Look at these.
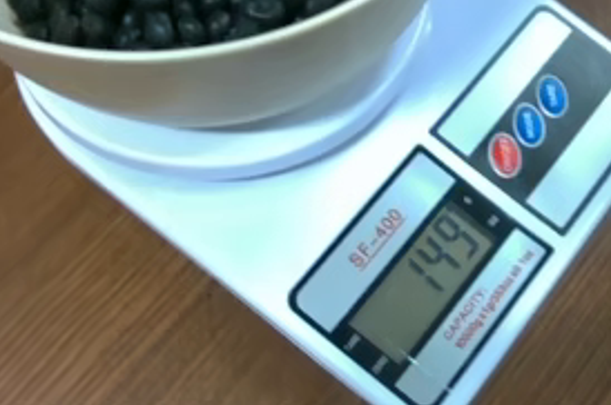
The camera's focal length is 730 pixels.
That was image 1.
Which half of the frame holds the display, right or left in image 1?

right

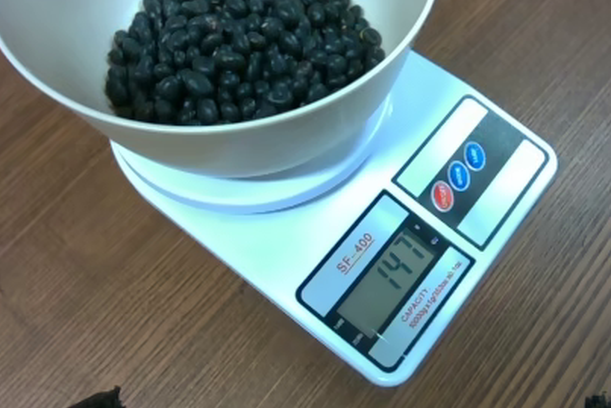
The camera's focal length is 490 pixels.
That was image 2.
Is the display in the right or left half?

right

